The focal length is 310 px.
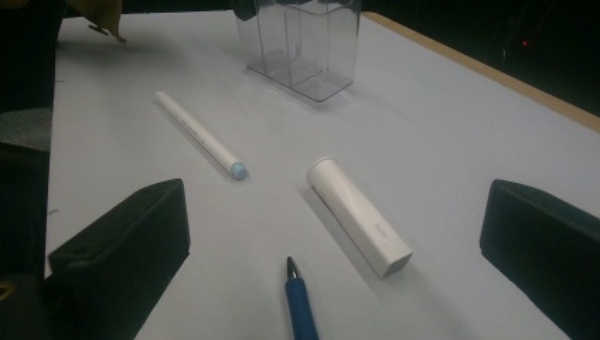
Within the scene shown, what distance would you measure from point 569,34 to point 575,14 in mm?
91

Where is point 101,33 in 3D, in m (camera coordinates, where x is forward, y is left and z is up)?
(0.422, 0.275, 0.189)

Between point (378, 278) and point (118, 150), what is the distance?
222mm

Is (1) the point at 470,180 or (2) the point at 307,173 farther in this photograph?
(1) the point at 470,180

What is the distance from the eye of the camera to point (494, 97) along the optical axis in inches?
14.99

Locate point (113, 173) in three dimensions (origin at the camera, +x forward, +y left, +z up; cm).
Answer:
(23.1, 14.1, -0.3)

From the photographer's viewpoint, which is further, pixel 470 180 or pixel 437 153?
pixel 437 153

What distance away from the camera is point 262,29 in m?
0.322

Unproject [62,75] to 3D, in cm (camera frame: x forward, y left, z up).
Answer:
(33.3, 25.8, 10.2)

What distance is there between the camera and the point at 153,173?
235 mm

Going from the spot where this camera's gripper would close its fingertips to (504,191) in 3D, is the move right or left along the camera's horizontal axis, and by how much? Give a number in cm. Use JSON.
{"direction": "right", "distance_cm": 4.5}

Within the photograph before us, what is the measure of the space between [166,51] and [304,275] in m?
0.358

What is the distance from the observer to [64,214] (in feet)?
0.655

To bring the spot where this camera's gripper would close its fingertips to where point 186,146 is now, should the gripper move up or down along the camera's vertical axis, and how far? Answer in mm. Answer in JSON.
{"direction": "up", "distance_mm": 26}

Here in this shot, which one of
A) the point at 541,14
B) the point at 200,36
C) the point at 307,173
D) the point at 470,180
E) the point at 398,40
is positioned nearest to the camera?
the point at 307,173

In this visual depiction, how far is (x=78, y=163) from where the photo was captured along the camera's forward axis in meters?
0.236

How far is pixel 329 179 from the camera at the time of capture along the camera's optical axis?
21.2 centimetres

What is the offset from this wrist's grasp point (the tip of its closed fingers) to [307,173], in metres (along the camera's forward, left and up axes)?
(0.114, 0.003, 0.004)

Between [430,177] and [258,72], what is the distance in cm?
23.6

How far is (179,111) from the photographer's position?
280mm

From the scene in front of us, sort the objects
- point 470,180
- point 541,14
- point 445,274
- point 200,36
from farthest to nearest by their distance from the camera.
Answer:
point 541,14, point 200,36, point 470,180, point 445,274

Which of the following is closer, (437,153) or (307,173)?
(307,173)

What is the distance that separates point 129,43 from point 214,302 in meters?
0.392

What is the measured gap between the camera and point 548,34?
1667 millimetres

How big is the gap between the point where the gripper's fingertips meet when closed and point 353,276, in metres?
0.095

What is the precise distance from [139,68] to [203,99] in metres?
0.108

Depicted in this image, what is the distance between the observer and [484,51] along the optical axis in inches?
63.65
